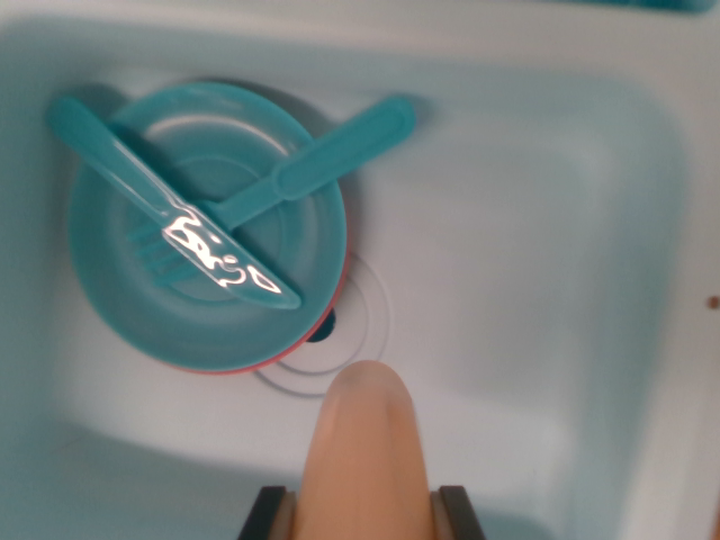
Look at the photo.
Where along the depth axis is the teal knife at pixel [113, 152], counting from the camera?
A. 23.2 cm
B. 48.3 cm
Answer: A
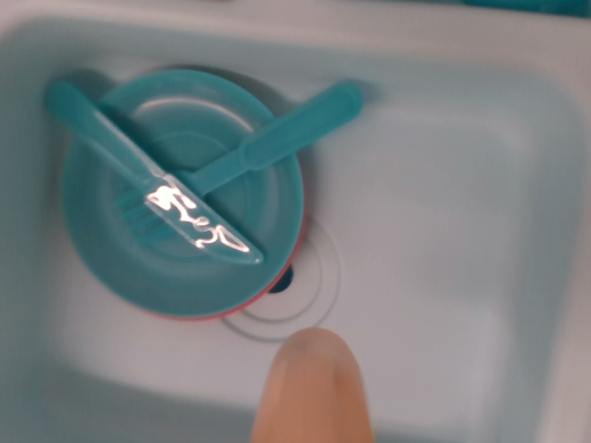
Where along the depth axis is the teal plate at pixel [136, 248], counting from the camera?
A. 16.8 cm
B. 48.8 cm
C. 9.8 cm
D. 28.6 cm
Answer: D
